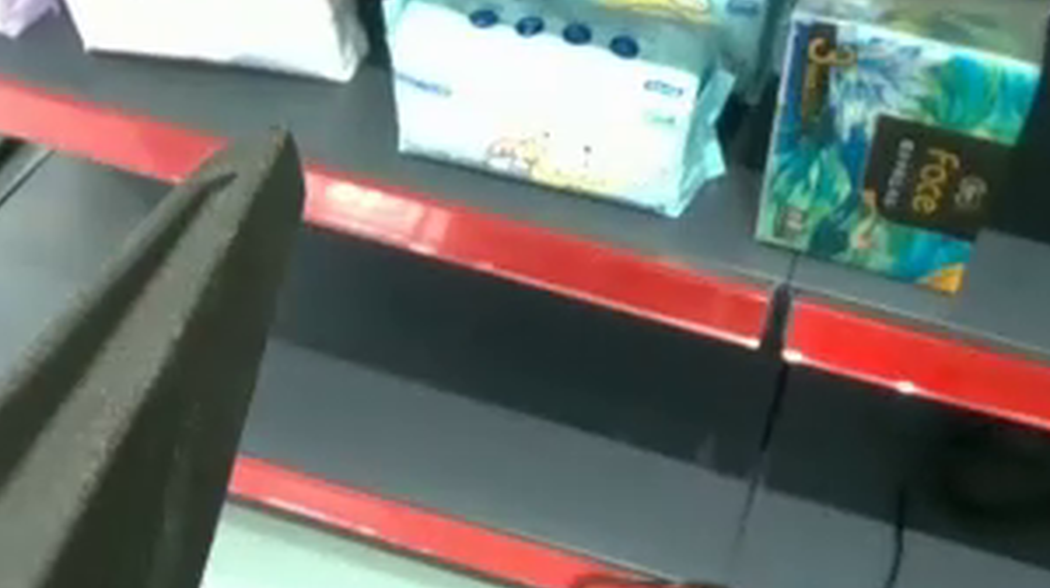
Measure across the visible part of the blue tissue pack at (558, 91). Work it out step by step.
True span: about 20.7 cm
Endpoints: (389, 51), (712, 128)
Span in the image = sqrt((712 - 389)^2 + (128 - 51)^2) = 332 px
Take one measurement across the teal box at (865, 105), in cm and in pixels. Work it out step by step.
True span: about 12.9 cm
Endpoints: (782, 79), (1009, 150)
Span in the image = sqrt((1009 - 782)^2 + (150 - 79)^2) = 238 px
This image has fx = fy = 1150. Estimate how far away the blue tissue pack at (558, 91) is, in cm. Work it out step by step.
Depth = focal length * true span / span in the image = 1150 * 20.7 / 332 = 71.7 cm
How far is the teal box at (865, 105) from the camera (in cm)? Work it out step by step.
Depth = focal length * true span / span in the image = 1150 * 12.9 / 238 = 62.3 cm
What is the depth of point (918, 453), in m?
1.06
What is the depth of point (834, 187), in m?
0.68
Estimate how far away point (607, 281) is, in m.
0.74
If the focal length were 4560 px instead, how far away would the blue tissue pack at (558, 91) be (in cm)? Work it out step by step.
Depth = focal length * true span / span in the image = 4560 * 20.7 / 332 = 284.3 cm
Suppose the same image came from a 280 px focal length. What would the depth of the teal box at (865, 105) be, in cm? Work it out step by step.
Depth = focal length * true span / span in the image = 280 * 12.9 / 238 = 15.2 cm
